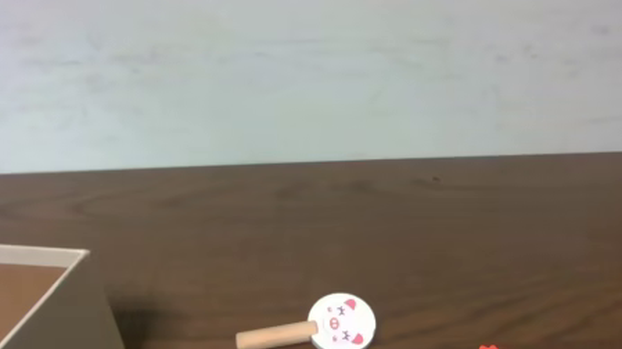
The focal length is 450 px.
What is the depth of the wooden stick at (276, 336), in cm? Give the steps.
Real span ≈ 5.7 cm
Opposite edges: (237, 343), (317, 329)
Apparent span = √((317 - 237)² + (343 - 329)²) = 81 px
Distance = focal length · real span / apparent span = 450 · 5.7 / 81 = 31.7 cm
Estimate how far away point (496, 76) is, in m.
0.567
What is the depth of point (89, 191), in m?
0.554
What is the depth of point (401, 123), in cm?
59.5
